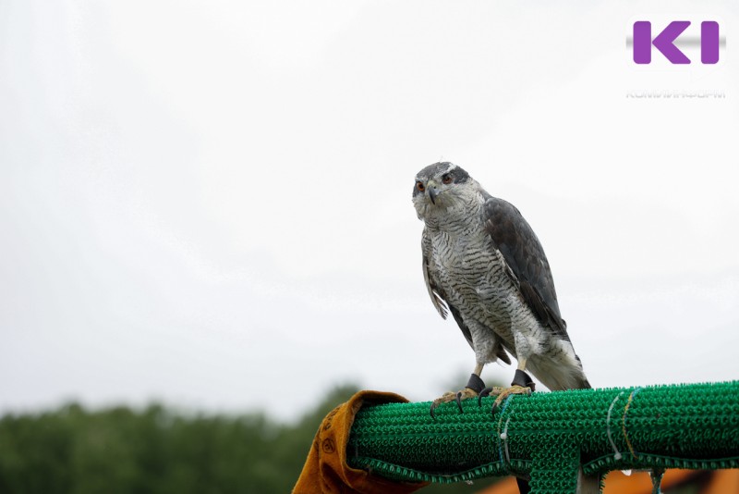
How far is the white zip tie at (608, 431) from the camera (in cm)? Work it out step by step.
Edge pixels: (613, 398), (615, 460)
Actual span ≈ 17.0 cm
Span in pixels = √((615 − 613)² + (460 − 398)²) = 62 px
Focal length ≈ 810 px
Distance = focal length × actual span ÷ span in pixels = 810 × 17.0 ÷ 62 = 222.1 cm
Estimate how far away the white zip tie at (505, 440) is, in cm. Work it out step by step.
Edge pixels: (506, 420), (506, 463)
Actual span ≈ 13.5 cm
Span in pixels = 463 − 420 = 43 px
Distance = focal length × actual span ÷ span in pixels = 810 × 13.5 ÷ 43 = 254.3 cm
